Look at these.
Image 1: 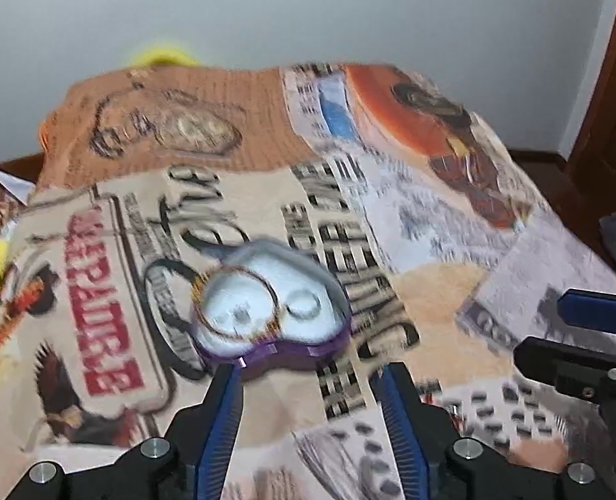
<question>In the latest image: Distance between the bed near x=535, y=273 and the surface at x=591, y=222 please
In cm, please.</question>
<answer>171.9 centimeters</answer>
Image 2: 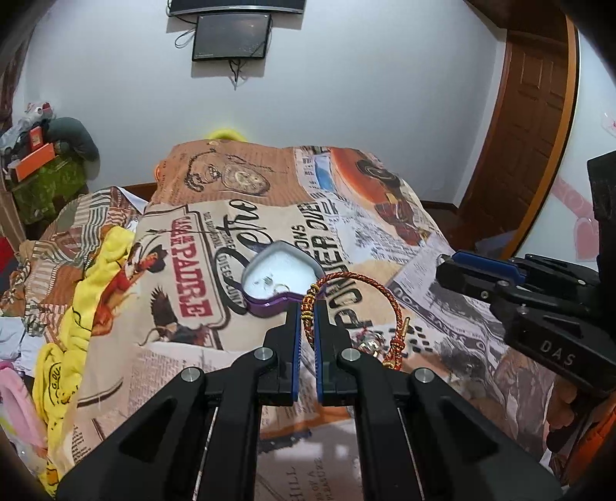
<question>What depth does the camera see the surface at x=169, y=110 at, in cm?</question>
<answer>101.4 centimeters</answer>
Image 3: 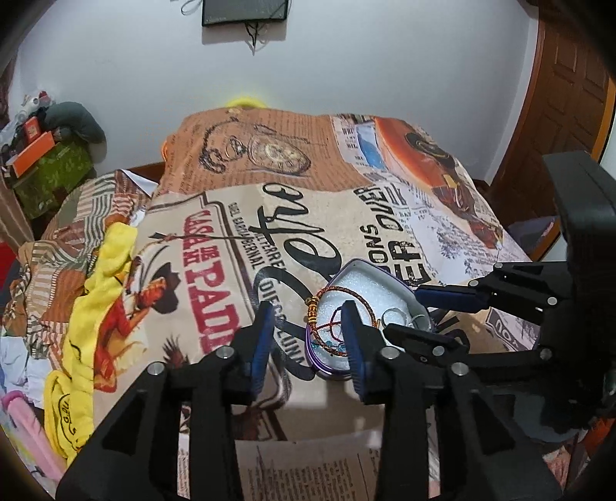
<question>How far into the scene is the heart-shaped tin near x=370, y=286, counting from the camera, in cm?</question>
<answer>20.0 centimeters</answer>
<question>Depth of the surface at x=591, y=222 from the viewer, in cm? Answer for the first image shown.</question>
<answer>157.4 centimeters</answer>
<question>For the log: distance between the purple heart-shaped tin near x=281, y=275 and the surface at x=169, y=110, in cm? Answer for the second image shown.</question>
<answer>134.1 centimeters</answer>
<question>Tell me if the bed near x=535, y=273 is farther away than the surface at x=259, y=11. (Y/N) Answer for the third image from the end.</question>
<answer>N</answer>
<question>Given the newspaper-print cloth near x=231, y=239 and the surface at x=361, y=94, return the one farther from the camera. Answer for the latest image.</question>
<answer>the surface at x=361, y=94</answer>
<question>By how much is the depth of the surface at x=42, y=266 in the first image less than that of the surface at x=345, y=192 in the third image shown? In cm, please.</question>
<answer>8.9 centimeters</answer>
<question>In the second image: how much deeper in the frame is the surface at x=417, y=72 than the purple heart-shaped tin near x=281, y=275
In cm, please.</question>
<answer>87.6 centimeters</answer>
